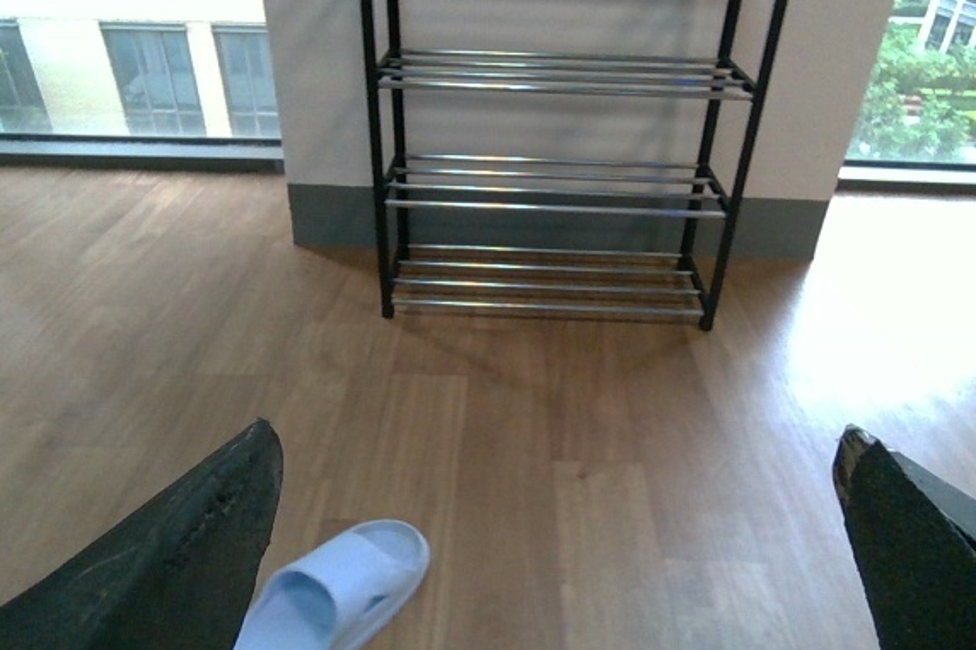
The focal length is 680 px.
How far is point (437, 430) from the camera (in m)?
0.807
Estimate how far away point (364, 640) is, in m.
0.593
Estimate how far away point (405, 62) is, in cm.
106.3
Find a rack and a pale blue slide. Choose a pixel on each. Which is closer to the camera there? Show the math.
Rack: at (500, 278), depth ≈ 113.9 cm
Pale blue slide: at (323, 606), depth ≈ 59.2 cm
Depths: 59.2 < 113.9
Answer: pale blue slide
